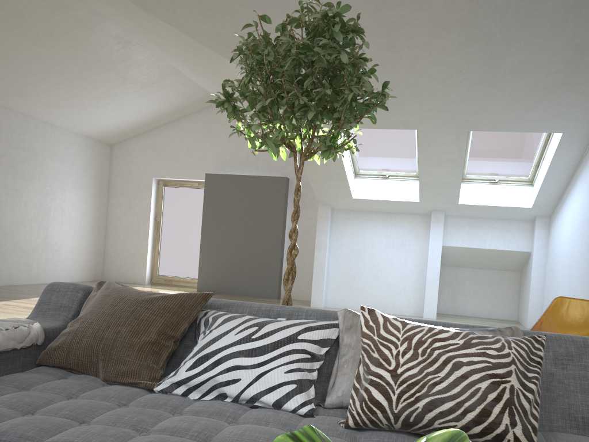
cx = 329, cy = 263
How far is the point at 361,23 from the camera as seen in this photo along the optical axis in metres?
4.81

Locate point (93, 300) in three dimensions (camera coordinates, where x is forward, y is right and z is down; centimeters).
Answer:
(194, -90, 14)

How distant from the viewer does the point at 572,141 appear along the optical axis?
5980 millimetres

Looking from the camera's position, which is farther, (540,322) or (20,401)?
(540,322)

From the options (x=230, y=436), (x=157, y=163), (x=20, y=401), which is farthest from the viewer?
(x=157, y=163)

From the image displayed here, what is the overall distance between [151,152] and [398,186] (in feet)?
17.3

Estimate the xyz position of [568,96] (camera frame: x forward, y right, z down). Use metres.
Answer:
(5.30, 2.47, -1.73)

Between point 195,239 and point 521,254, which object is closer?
point 521,254

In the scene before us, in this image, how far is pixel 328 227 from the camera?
8.44 metres

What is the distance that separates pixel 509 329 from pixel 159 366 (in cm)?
118

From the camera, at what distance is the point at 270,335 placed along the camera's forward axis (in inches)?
66.1

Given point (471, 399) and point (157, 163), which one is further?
point (157, 163)

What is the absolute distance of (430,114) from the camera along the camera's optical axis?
5.90m

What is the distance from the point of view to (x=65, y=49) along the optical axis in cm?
692

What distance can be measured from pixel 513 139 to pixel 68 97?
22.4 ft

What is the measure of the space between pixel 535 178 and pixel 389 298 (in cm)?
287

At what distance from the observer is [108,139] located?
33.2 feet

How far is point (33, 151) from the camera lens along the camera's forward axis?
8484 millimetres

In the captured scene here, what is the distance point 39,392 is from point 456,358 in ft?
4.08

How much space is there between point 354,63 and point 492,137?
4.84 metres

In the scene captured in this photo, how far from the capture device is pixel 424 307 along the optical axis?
8.11 m

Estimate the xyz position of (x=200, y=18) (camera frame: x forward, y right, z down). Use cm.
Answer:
(506, -128, -242)

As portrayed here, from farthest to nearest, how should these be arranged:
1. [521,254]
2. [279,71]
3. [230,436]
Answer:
[521,254] → [279,71] → [230,436]
